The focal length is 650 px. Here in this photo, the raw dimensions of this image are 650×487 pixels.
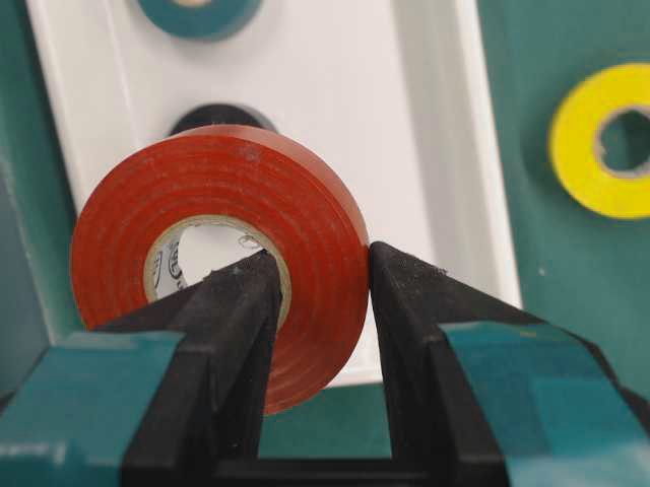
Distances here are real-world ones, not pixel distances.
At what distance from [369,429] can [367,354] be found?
0.064 m

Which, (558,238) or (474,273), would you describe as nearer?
(474,273)

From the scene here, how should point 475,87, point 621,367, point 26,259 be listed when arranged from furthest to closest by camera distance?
point 26,259 > point 475,87 > point 621,367

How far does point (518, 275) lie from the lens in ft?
1.138

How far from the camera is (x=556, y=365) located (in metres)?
0.092

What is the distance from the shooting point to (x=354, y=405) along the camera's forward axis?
1.248 feet

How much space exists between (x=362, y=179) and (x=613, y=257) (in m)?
0.138

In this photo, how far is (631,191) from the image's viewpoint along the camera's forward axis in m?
0.312

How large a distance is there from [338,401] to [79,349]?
299 mm

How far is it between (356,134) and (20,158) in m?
0.209

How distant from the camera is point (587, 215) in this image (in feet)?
1.097

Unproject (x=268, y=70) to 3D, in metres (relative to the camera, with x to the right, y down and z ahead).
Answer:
(-0.026, -0.092, 0.354)

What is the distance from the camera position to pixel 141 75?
36.9 cm

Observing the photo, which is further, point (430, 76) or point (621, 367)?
point (430, 76)

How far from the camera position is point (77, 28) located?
13.94 inches

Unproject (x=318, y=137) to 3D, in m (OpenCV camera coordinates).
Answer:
(0.002, -0.056, 0.354)

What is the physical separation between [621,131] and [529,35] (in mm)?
67

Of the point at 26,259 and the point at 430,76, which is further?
the point at 26,259

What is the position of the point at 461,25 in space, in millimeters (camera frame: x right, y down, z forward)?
(66, -97, 293)

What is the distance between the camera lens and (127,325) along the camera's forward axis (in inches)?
4.37

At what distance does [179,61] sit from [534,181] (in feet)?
0.672

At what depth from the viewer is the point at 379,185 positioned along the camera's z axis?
1.156ft

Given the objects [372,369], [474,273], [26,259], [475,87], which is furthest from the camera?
[26,259]
